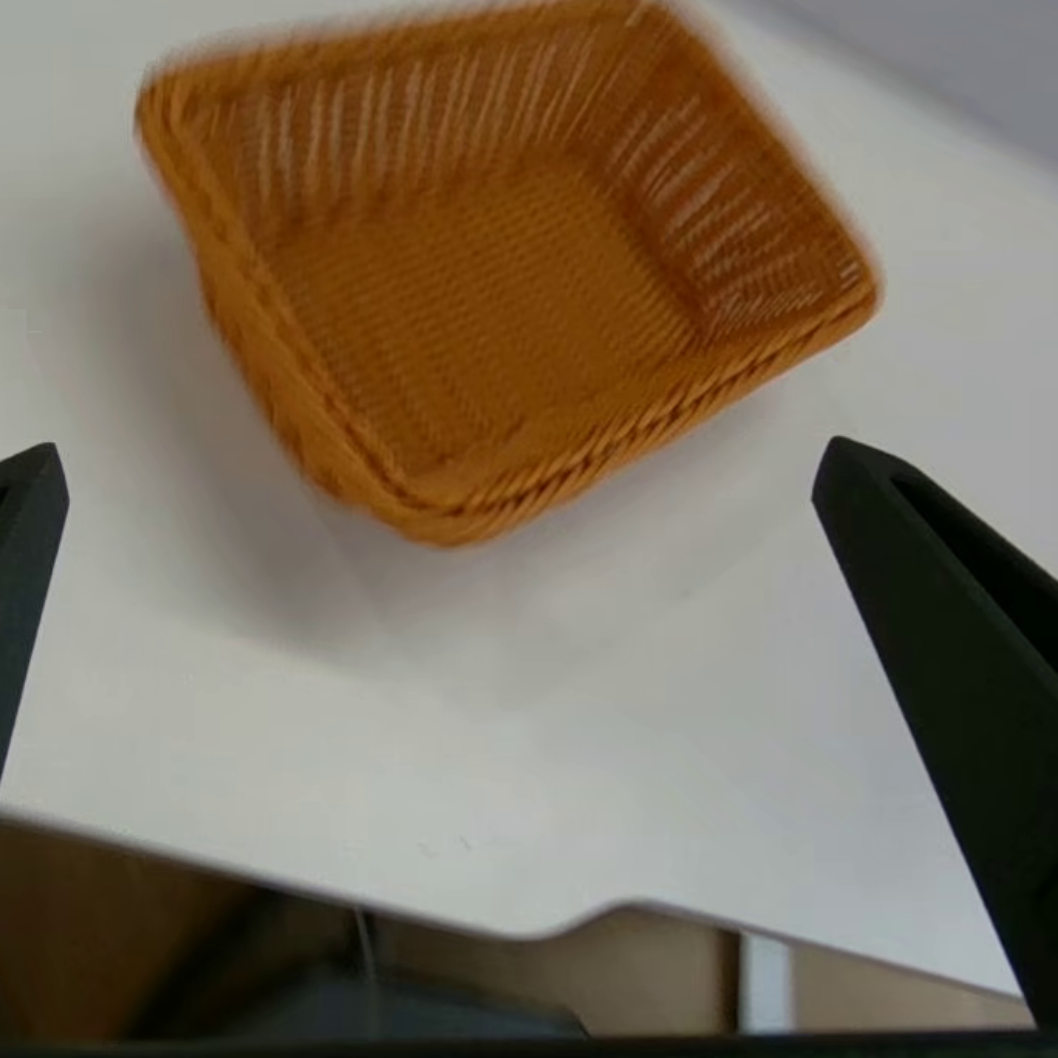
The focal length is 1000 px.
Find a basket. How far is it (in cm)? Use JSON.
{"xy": [500, 254], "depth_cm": 47.3}
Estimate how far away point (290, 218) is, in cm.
42.2
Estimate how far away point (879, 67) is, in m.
0.669
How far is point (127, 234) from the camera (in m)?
0.395
